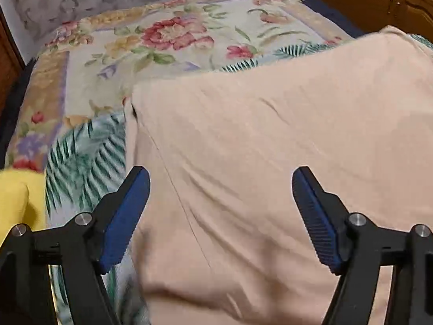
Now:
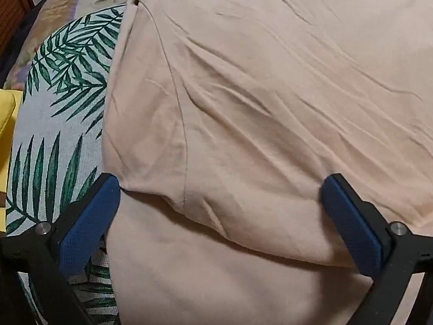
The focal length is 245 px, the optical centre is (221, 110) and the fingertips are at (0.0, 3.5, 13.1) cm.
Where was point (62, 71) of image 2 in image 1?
[79, 186]
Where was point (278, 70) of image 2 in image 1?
[266, 188]
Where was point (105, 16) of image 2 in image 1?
[107, 127]
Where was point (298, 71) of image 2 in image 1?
[283, 183]
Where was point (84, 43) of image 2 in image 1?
[93, 156]
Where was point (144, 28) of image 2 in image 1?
[149, 154]
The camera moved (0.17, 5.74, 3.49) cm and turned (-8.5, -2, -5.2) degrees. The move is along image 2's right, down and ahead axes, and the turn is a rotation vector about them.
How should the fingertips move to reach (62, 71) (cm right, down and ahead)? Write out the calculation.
In image 1: (79, 186)
Lens distortion: too large to triangulate
Depth by eye ≈ 14.4 cm
Right of the camera ≈ -11.1 cm
Down from the camera ≈ -2.8 cm
From the fingertips = (right, down, depth) - fingertips = (-11.1, -2.8, 14.4) - (0.0, 3.5, 13.1) = (-11.1, -6.3, 1.3) cm
Between the fingers? no
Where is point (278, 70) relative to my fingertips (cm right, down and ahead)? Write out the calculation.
In image 1: (266, 188)
Lens distortion: too large to triangulate
Depth by eye ≈ 13.8 cm
Right of the camera = (x - centre x) · depth / focal length = (278 - 221) · 13.8 / 245 = 3.2 cm
Down from the camera = (y - centre y) · depth / focal length = (70 - 110) · 13.8 / 245 = -2.3 cm
From the fingertips = (right, down, depth) - fingertips = (3.2, -2.3, 13.8) - (0.0, 3.5, 13.1) = (3.2, -5.8, 0.7) cm
Between the fingers? no
